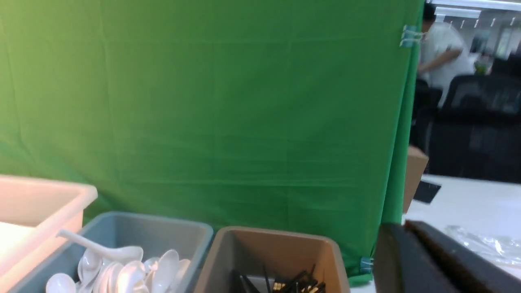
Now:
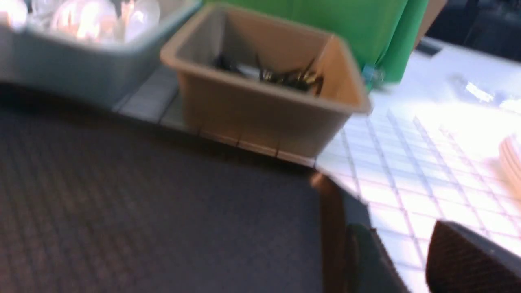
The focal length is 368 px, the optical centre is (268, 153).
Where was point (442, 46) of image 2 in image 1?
[440, 182]
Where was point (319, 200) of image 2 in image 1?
out of view
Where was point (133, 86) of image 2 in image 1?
out of view
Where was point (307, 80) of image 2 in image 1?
[311, 291]
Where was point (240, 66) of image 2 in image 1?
[252, 276]
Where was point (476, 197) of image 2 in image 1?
out of view
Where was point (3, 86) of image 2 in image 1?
out of view
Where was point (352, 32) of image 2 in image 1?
[343, 232]
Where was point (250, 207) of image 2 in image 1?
out of view
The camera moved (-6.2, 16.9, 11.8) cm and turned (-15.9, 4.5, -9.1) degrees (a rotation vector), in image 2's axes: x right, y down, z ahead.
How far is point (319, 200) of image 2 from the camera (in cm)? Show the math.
In image 1: out of view, so can't triangulate
Estimated depth ≈ 36.8 cm
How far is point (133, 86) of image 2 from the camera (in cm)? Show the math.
In image 1: out of view, so can't triangulate
Estimated depth ≈ 45.9 cm
